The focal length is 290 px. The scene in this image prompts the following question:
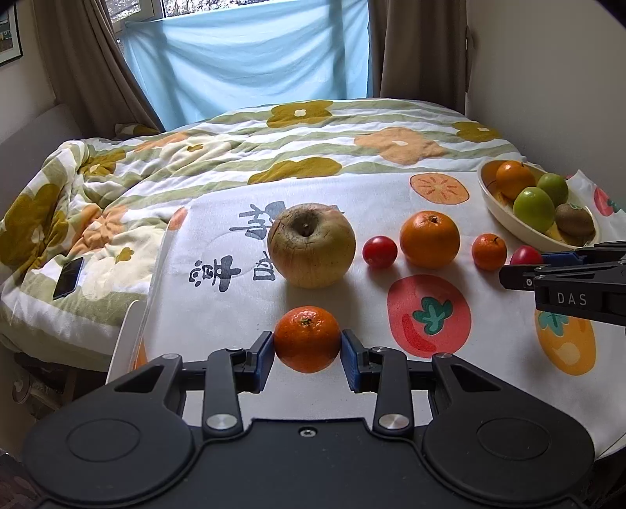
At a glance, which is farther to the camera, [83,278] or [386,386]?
[83,278]

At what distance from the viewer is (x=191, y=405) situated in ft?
0.62

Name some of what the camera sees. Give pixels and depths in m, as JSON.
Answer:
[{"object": "small mandarin", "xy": [306, 339], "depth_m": 0.134}, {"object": "dark phone", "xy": [69, 277], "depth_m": 0.569}, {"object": "pale blue sheet", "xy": [250, 63], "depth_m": 1.224}, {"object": "floral quilt", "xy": [274, 149], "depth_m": 0.895}]

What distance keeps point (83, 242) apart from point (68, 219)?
3.79 inches

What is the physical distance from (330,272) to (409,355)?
0.294 ft

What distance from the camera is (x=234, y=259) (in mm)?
293

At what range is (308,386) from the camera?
0.20m

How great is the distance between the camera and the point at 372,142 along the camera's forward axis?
2.790ft

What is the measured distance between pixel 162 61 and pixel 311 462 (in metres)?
1.76

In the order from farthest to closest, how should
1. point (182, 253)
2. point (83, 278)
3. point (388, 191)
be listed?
point (83, 278)
point (388, 191)
point (182, 253)

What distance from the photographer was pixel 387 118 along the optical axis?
3.222 ft

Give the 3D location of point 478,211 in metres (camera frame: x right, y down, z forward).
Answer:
(0.214, -0.076, 0.317)

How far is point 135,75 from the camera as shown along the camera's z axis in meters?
1.12

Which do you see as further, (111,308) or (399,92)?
(399,92)

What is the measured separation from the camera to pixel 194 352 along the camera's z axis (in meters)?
0.22

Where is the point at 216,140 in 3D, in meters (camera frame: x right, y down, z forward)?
(-0.340, -0.485, 0.967)

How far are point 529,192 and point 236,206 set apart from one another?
0.36 m

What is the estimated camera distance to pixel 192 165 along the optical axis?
865 mm
